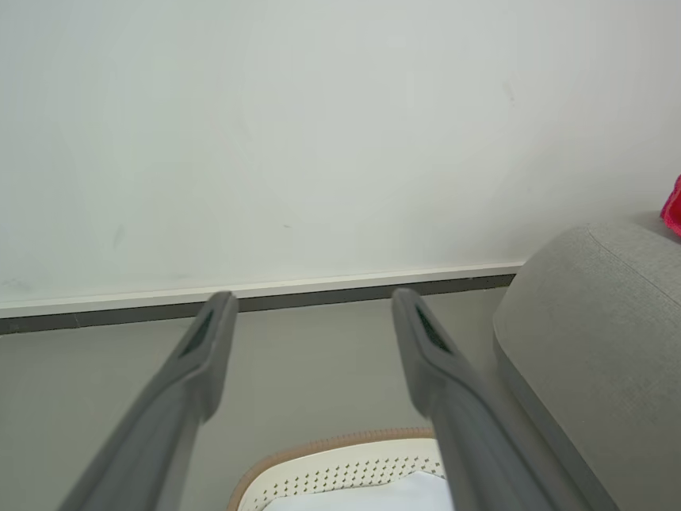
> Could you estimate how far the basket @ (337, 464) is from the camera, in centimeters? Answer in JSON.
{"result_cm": 45.0}
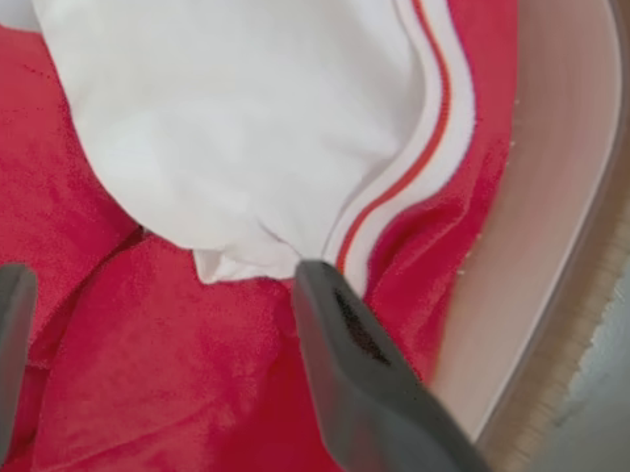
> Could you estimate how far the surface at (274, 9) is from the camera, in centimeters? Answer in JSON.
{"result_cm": 15.3}
